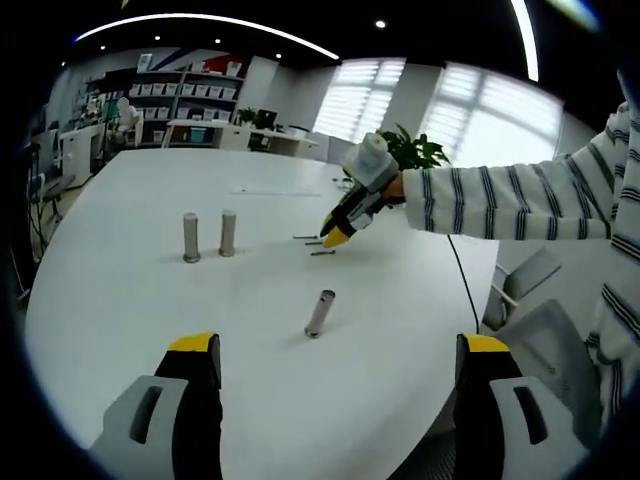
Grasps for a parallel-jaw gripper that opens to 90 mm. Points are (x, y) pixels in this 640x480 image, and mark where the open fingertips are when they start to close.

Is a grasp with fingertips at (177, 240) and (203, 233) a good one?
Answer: Yes

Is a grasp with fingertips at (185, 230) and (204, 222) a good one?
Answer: No

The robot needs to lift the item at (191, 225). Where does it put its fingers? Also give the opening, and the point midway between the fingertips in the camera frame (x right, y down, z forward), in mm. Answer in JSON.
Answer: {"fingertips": [[176, 238], [205, 236]], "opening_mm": 41, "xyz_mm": [-186, -10, 228]}

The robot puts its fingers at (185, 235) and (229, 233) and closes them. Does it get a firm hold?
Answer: No

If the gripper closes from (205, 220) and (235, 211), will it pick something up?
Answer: No

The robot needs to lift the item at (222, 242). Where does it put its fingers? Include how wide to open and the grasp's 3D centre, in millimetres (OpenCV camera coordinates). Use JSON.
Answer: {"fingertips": [[215, 240], [237, 226]], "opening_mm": 52, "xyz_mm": [-148, -17, 267]}

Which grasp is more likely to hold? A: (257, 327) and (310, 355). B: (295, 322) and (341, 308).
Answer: B

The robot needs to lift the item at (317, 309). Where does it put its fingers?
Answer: [[296, 303], [342, 325]]

